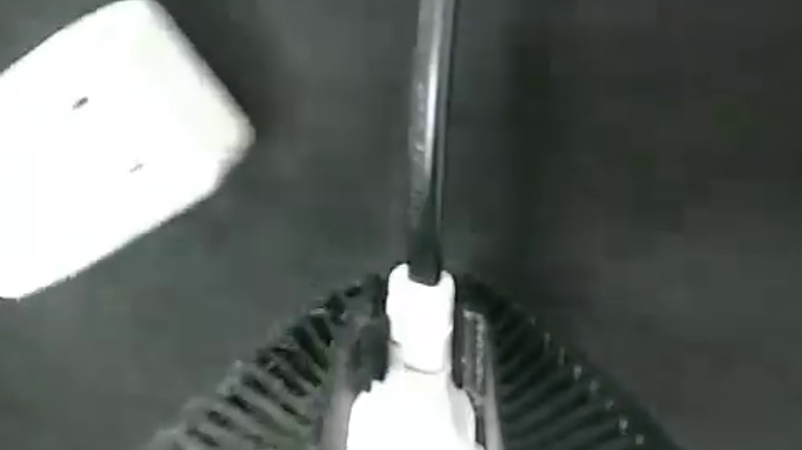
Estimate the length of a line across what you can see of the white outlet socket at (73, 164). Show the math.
True span ≈ 3.3 cm
Edge pixels: (6, 69), (129, 242)
Apparent span = √((129 - 6)² + (242 - 69)²) = 212 px
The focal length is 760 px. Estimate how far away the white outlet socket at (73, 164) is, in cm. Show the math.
Depth = focal length · true span / apparent span = 760 · 3.3 / 212 = 11.8 cm
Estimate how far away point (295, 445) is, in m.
0.091
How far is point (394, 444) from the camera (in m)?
0.129
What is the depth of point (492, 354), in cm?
11.0
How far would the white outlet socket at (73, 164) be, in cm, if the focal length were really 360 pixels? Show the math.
Depth = focal length · true span / apparent span = 360 · 3.3 / 212 = 5.6 cm
